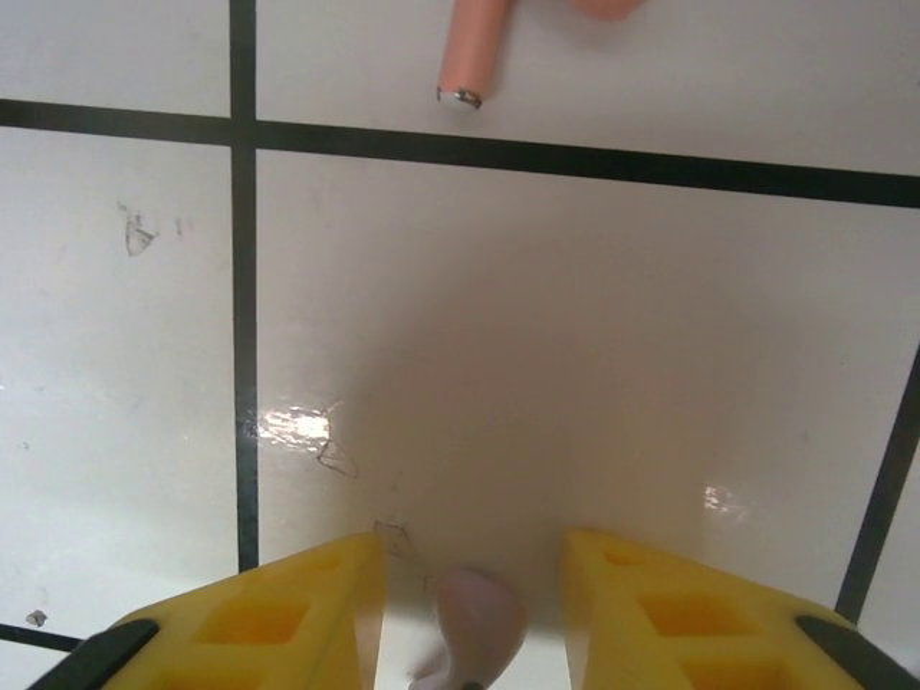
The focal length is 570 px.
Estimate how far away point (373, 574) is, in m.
0.085
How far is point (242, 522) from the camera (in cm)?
10.0
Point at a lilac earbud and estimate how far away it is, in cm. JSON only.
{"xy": [482, 633], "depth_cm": 9.1}
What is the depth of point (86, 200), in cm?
8.9
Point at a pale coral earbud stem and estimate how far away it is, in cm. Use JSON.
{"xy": [472, 51], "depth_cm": 7.2}
